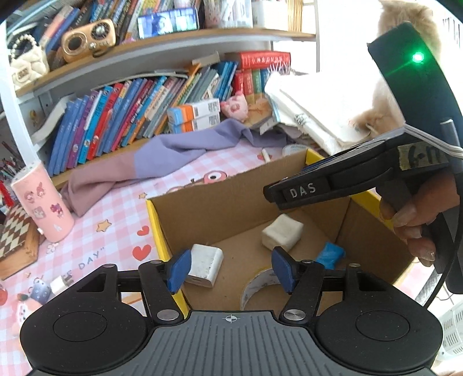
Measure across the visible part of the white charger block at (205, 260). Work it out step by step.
Actual span ≈ 5.5 cm
Endpoints: (200, 286), (208, 246)
Span in pixels = √((208 − 200)² + (286 − 246)²) = 41 px
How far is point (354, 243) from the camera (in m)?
0.260
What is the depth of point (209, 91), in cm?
59.4
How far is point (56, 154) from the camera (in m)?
0.460
